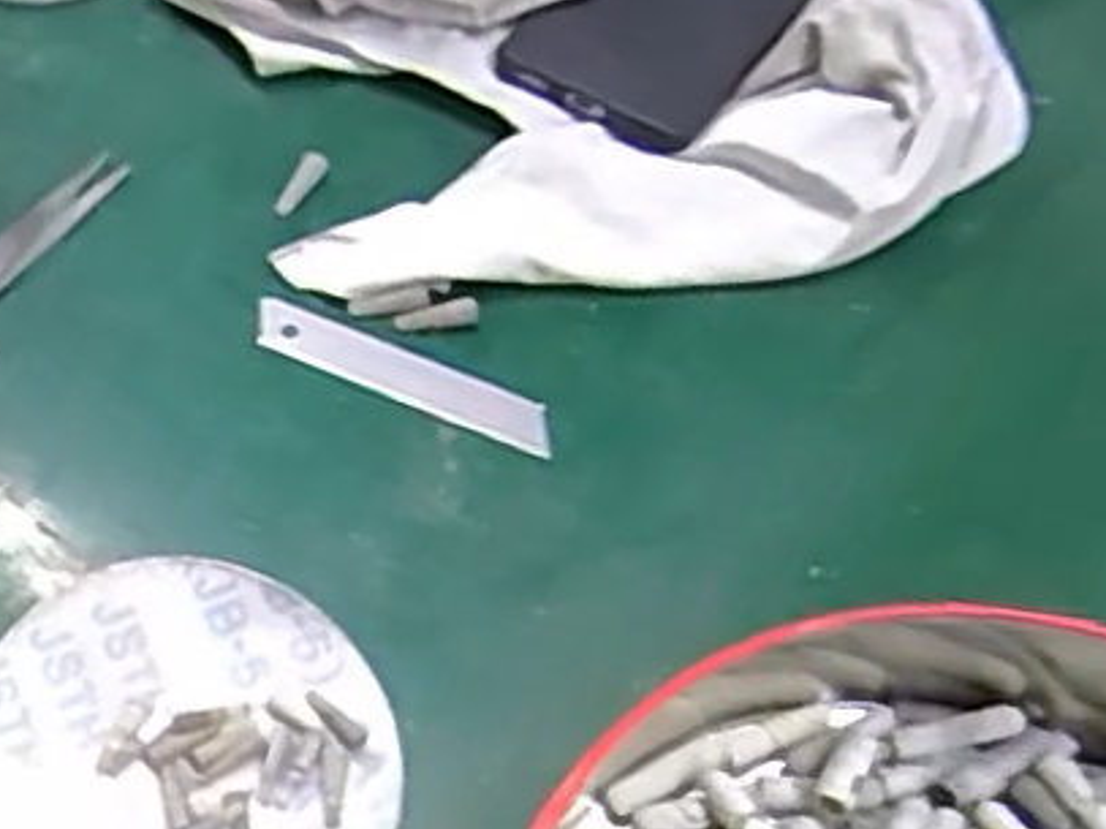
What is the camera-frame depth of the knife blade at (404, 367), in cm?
50.8
